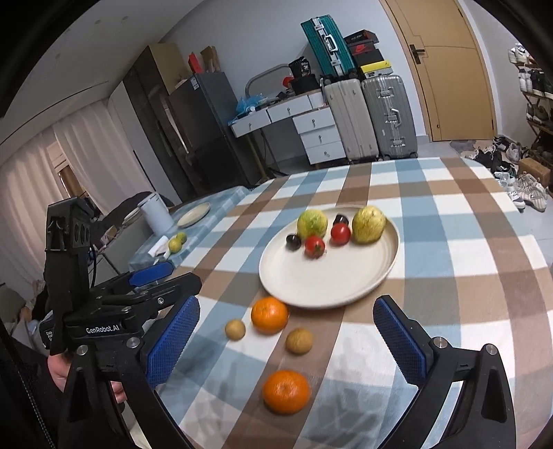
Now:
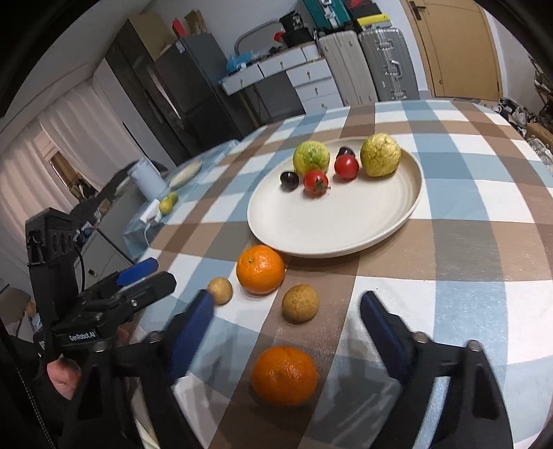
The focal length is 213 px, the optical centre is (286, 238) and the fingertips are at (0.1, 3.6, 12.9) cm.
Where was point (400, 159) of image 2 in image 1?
[384, 227]
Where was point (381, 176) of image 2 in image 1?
[367, 242]
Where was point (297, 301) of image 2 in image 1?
[297, 340]
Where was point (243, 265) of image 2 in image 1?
[257, 311]
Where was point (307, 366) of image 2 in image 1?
[303, 384]
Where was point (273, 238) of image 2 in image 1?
[279, 291]
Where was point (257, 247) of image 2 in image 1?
[268, 297]
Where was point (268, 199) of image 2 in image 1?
[276, 257]
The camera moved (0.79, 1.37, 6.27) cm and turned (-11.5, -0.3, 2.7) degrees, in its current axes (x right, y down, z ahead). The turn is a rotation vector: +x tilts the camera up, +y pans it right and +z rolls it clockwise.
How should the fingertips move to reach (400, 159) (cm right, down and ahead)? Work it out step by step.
In image 1: (384, 227)
Lens distortion: too large to triangulate
Depth ≈ 21.3 cm
Right of the camera ≈ 13.4 cm
Down from the camera ≈ -9.4 cm
From the fingertips = (right, down, depth) - fingertips = (13.4, -9.4, 21.3) - (0.1, 3.6, 12.9) = (13.3, -13.0, 8.4) cm
Between the fingers? no
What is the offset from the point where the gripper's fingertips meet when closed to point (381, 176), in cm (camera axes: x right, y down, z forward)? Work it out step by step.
In image 1: (367, 242)
Lens distortion: too large to triangulate
Depth ≈ 22.9 cm
Right of the camera ≈ 11.4 cm
Down from the camera ≈ -7.5 cm
From the fingertips = (right, down, depth) - fingertips = (11.4, -7.5, 22.9) - (0.1, 3.6, 12.9) = (11.3, -11.1, 10.0) cm
Between the fingers? no
